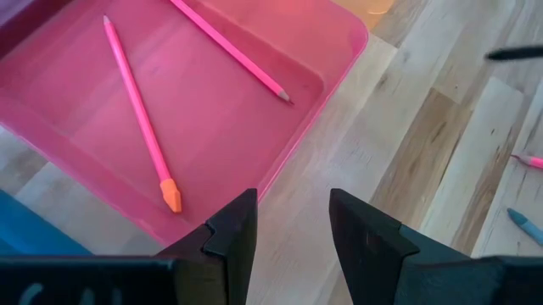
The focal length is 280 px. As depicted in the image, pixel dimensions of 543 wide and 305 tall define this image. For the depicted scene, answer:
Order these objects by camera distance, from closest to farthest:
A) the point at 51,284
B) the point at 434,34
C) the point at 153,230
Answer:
the point at 51,284
the point at 153,230
the point at 434,34

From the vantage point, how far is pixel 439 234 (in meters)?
0.215

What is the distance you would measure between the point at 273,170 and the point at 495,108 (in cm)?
21.7

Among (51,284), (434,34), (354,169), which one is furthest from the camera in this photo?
(434,34)

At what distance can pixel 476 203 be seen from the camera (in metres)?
0.225

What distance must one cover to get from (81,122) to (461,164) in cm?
31.7

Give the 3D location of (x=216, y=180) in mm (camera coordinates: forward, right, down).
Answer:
(214, -44, 20)

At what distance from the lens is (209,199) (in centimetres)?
20.9

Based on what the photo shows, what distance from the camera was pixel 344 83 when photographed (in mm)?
248

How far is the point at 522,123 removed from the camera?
250 millimetres

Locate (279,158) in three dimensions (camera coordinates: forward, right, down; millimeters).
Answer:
(223, 5, 3)

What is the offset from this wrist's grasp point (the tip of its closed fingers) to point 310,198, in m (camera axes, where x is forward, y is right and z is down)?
(0.106, 0.018, 0.015)

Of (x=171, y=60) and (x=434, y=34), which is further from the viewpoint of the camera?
(x=434, y=34)

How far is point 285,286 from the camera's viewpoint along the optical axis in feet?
0.643

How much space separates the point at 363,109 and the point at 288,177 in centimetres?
9.2

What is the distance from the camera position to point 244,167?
218 mm

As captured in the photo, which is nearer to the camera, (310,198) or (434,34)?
(310,198)

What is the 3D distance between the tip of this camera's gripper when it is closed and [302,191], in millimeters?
109

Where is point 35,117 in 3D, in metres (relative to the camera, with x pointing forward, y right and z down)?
(0.216, -0.189, -0.030)

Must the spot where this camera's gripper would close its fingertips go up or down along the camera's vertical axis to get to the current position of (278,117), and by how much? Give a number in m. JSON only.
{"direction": "up", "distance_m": 0.051}

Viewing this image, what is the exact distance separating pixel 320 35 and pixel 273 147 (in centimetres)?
12.0

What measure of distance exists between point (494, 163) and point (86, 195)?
33.4 centimetres

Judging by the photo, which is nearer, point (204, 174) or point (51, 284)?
point (51, 284)

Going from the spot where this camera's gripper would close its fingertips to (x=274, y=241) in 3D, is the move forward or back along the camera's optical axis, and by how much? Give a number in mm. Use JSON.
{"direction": "forward", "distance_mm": 95}

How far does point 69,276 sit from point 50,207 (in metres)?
0.216

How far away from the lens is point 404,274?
5.8 centimetres

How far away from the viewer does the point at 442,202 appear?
0.223 m
